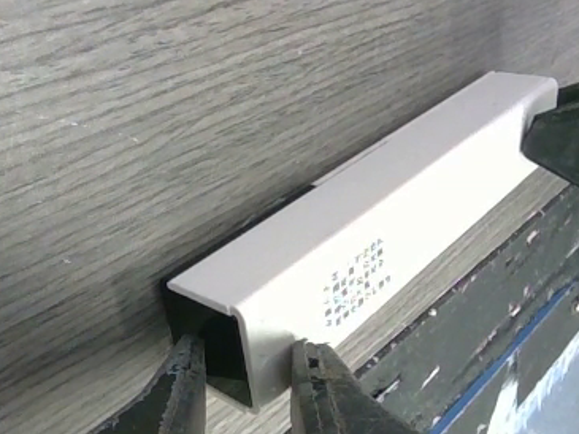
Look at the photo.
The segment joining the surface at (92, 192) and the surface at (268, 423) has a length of 94 millimetres.
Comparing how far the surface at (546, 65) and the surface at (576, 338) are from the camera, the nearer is the surface at (546, 65).
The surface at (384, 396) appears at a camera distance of 242 millimetres.
